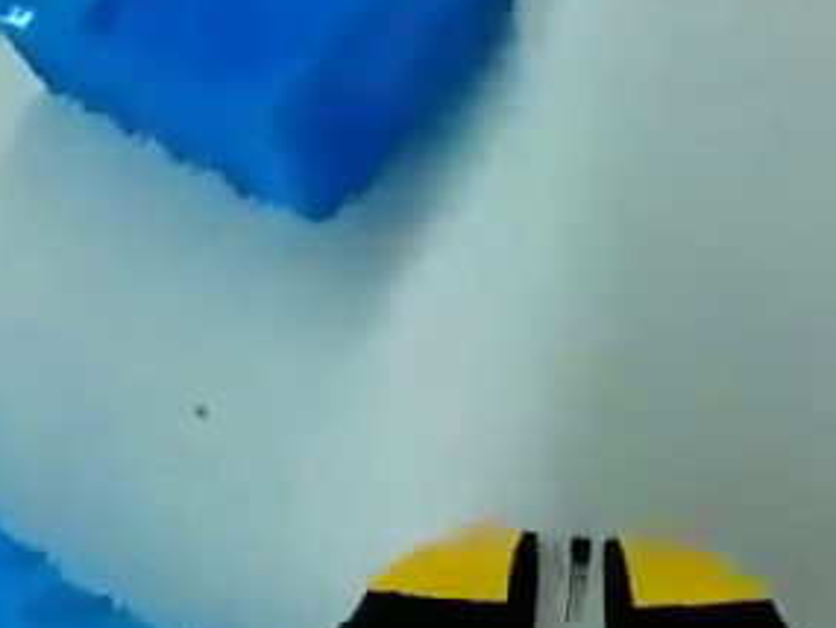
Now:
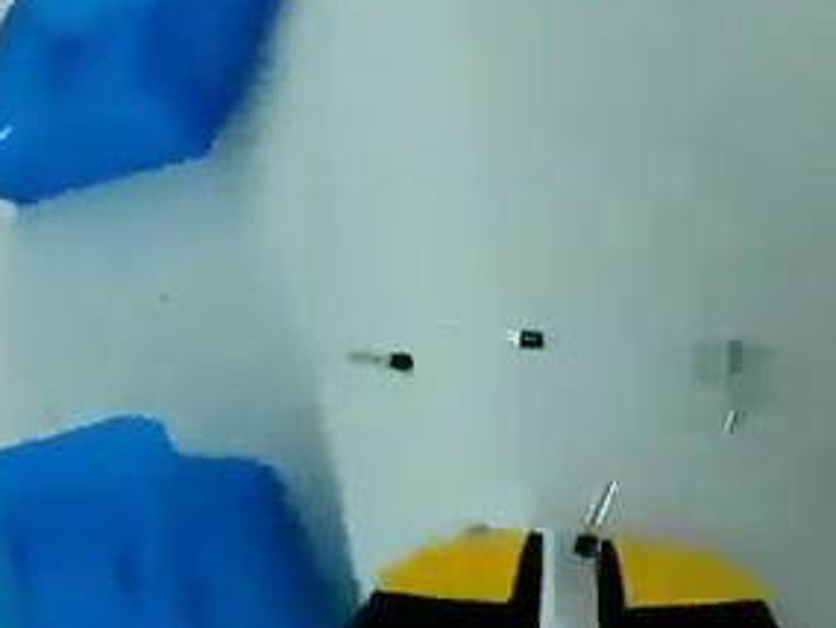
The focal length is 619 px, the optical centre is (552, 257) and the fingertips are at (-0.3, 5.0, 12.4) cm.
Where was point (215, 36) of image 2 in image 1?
[427, 41]
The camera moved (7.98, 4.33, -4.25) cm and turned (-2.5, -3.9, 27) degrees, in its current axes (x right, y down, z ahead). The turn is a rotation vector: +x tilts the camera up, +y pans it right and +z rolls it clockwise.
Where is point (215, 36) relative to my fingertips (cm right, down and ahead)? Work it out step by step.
In image 1: (427, 41)
Lens distortion: too large to triangulate
Depth ≈ 19.4 cm
Right of the camera ≈ -12.5 cm
Down from the camera ≈ -8.2 cm
Offset = (right, down, depth) - fingertips = (-12.5, -8.2, 19.4) - (-0.3, 5.0, 12.4) = (-12.2, -13.2, 7.0) cm
Would closing now pinch that exact spot? no
